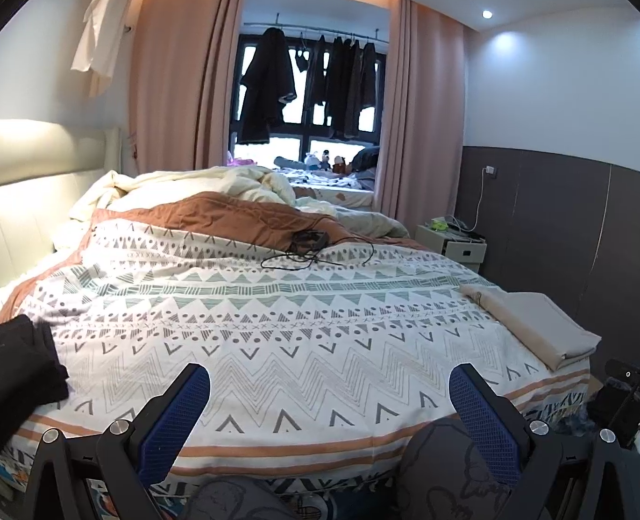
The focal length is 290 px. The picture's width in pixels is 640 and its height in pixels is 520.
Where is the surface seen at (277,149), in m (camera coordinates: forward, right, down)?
(2.708, -0.428, -1.110)

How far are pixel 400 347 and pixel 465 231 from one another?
5.772 feet

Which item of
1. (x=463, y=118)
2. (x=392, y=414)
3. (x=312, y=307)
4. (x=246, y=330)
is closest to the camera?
(x=392, y=414)

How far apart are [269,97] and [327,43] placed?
806mm

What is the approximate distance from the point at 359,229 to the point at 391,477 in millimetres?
1236

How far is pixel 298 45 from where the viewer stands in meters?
2.08

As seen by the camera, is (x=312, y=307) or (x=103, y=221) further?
(x=103, y=221)

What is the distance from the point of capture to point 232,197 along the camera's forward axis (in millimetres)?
1098

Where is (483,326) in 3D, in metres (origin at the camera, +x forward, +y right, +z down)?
(0.654, 0.429, 0.168)

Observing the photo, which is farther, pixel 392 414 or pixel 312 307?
pixel 312 307

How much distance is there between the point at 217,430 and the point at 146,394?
0.14 metres

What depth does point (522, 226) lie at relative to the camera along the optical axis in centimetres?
159.9

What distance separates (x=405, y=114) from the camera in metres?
1.84

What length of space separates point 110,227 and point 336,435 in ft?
3.42

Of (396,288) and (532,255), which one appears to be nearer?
(396,288)

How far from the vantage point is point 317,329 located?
611 millimetres

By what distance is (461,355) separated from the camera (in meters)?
0.52

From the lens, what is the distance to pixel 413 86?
1762mm

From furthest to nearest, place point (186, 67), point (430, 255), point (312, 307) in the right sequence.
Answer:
point (186, 67), point (430, 255), point (312, 307)

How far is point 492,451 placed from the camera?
67 mm

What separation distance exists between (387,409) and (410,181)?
1.91 m

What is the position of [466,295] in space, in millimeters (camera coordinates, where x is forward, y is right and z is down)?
(855, 483, 111)

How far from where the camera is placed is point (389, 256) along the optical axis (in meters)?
1.15
